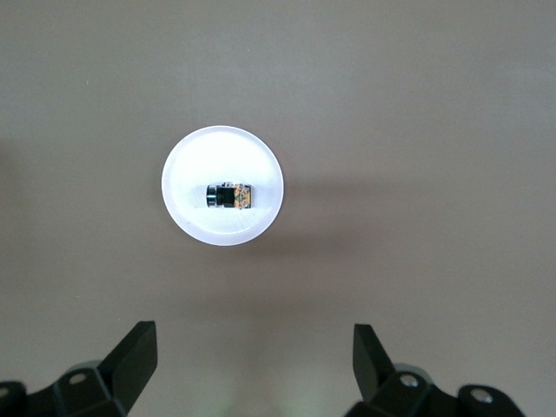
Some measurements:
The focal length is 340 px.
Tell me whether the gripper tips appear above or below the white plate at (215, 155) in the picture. Below.
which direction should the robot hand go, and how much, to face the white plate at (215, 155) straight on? Left: 3.3 in, up: 4.0 in.
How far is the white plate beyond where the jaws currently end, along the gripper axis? 14.3 in.
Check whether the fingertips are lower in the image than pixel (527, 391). No.
